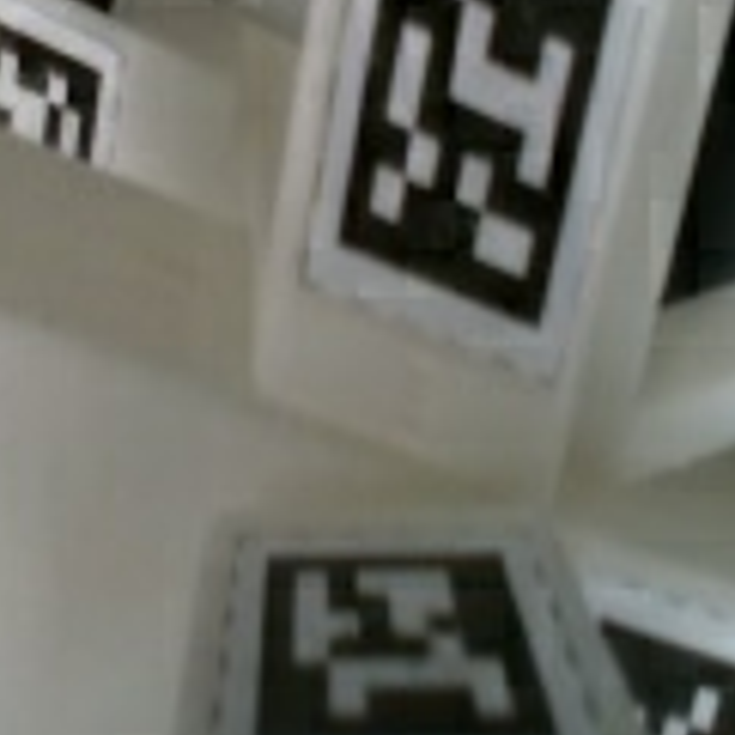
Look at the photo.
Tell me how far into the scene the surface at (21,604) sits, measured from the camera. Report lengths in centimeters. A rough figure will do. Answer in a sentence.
The camera is 10 cm from the surface at (21,604).
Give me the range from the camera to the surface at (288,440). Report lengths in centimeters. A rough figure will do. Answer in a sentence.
I'd estimate 10 cm.
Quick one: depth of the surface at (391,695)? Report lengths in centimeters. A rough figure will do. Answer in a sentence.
That's 7 cm.
